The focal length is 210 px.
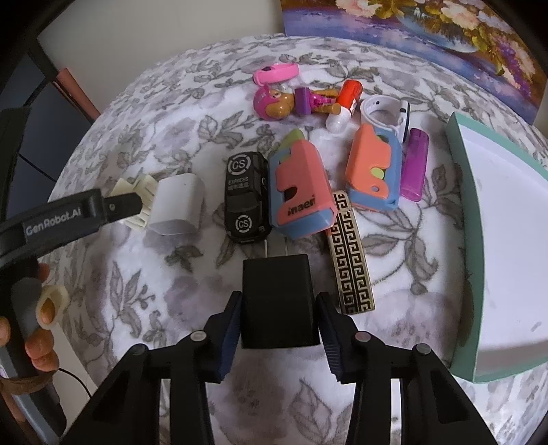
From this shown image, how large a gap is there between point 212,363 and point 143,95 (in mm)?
511

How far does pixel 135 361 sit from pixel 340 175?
17.0cm

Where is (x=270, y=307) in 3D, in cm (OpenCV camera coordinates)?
(-0.4, 3.3, 10.2)

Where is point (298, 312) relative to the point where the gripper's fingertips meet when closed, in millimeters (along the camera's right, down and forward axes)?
(9, -2, -30)

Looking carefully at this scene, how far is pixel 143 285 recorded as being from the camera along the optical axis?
15.4 cm

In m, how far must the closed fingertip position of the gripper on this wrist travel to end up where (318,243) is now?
0.044

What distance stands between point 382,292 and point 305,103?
6.38 inches

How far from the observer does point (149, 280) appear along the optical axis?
154mm

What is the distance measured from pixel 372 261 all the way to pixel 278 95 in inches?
6.36

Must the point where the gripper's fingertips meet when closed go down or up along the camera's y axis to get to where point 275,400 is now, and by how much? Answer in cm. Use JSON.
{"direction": "down", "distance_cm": 6.8}

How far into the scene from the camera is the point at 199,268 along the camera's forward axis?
5.87 inches

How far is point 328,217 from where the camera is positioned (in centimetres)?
11.2

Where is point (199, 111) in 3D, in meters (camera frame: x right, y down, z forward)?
(-0.097, -0.162, 0.213)

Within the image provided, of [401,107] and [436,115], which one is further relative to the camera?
[436,115]

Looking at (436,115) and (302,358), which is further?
(436,115)

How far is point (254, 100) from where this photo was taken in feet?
0.539

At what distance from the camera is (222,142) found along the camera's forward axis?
187mm

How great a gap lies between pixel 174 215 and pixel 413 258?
0.563ft

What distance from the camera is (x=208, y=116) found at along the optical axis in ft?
0.687

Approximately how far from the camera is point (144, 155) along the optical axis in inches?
8.35

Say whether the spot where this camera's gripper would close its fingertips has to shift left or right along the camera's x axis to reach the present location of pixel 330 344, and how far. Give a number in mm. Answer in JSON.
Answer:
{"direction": "right", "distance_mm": 22}

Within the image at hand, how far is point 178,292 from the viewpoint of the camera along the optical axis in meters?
0.146

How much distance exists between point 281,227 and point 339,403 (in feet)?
0.392

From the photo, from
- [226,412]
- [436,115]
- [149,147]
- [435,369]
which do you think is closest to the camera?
[435,369]

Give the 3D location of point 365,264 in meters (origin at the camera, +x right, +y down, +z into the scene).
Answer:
(0.051, 0.014, 0.115)

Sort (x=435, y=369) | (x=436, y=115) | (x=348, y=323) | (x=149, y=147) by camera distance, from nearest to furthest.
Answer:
(x=435, y=369) < (x=348, y=323) < (x=436, y=115) < (x=149, y=147)

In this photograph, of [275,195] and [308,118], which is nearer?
[275,195]
